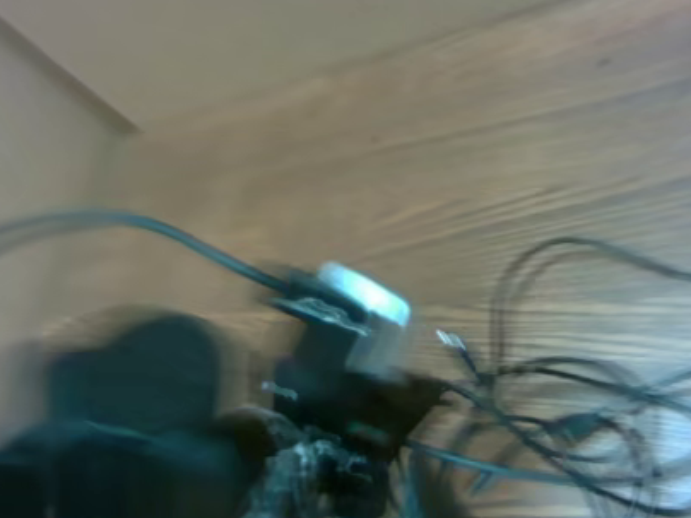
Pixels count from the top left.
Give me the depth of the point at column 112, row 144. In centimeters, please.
110.4 centimeters
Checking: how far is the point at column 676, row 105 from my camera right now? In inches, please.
19.4 inches
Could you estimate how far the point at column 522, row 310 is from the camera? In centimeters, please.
48.6 centimeters
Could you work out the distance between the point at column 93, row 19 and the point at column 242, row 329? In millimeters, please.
523 millimeters
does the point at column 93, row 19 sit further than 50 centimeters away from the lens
Yes
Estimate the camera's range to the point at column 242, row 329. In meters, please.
0.675 meters
